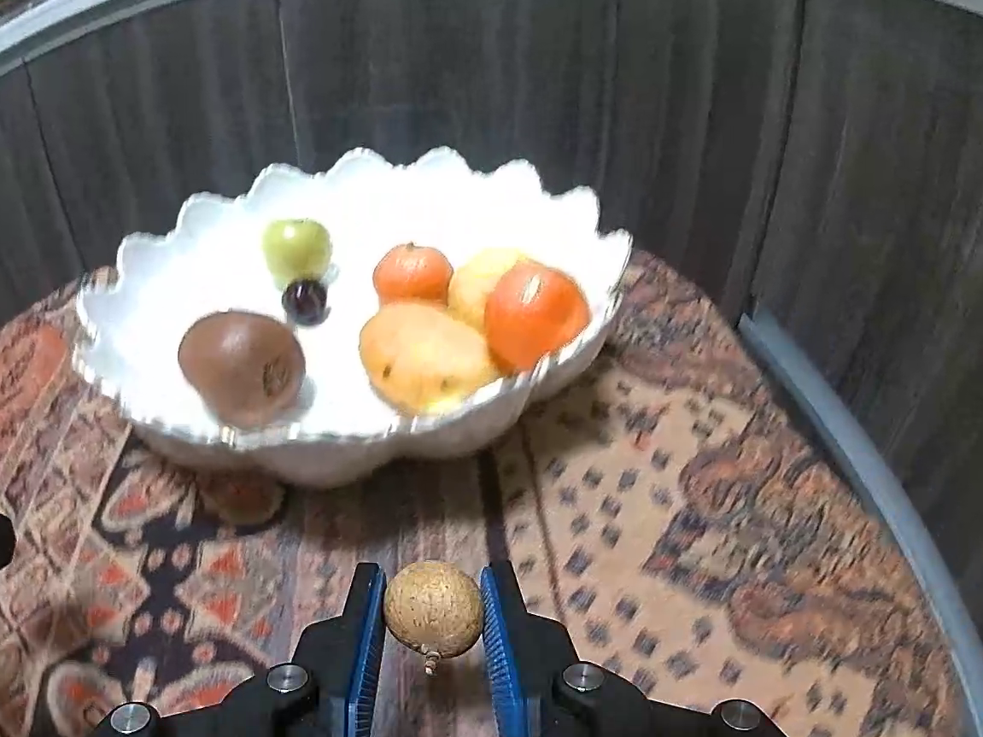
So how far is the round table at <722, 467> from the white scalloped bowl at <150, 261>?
approx. 0.334 meters
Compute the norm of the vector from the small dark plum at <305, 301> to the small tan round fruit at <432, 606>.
approx. 0.221 meters
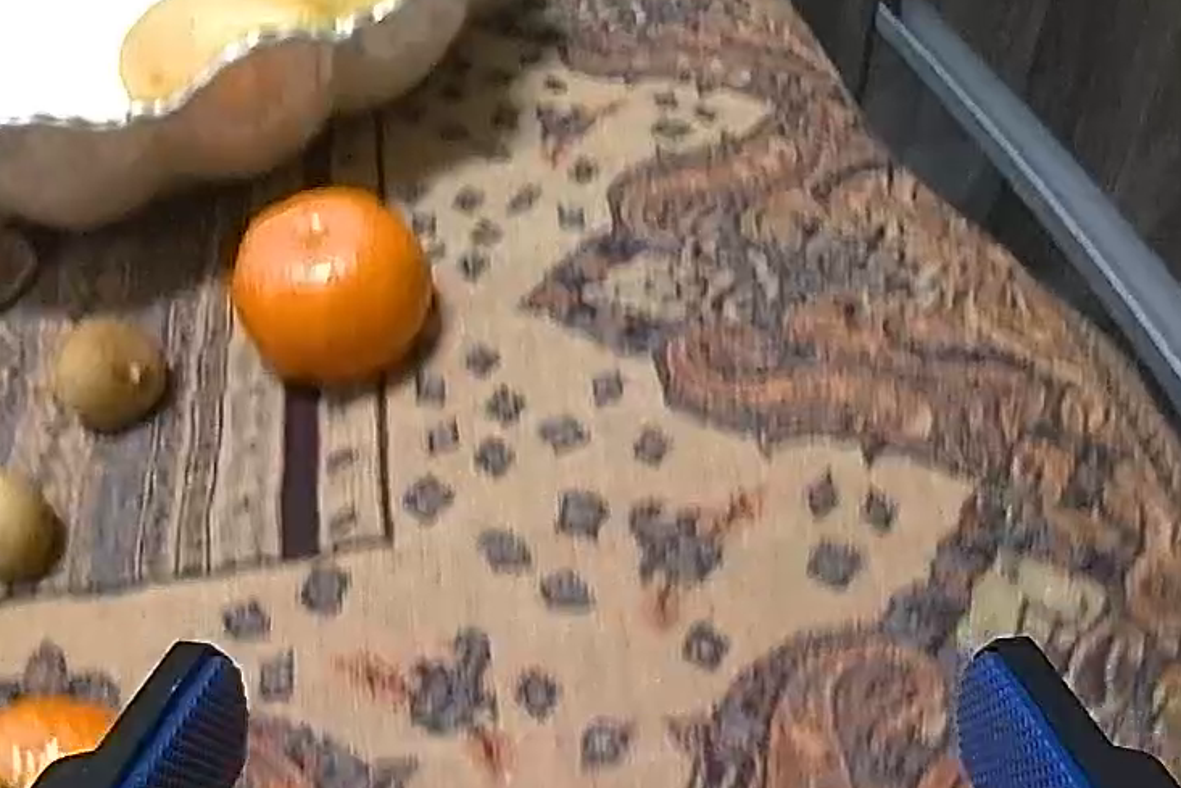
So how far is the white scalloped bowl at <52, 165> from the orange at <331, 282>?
approx. 0.081 meters
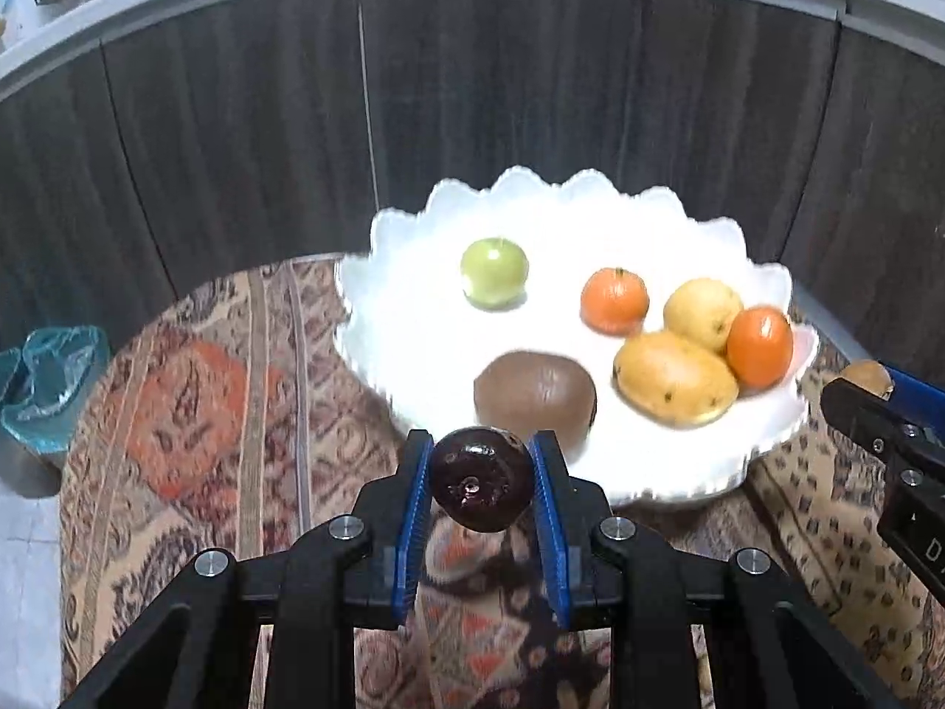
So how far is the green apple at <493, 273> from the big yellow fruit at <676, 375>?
approx. 0.133 meters
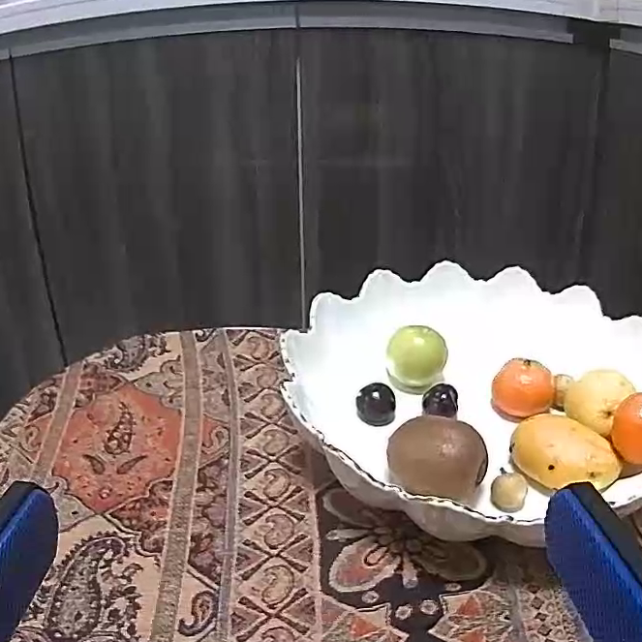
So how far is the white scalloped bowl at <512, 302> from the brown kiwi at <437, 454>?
approx. 0.210 meters
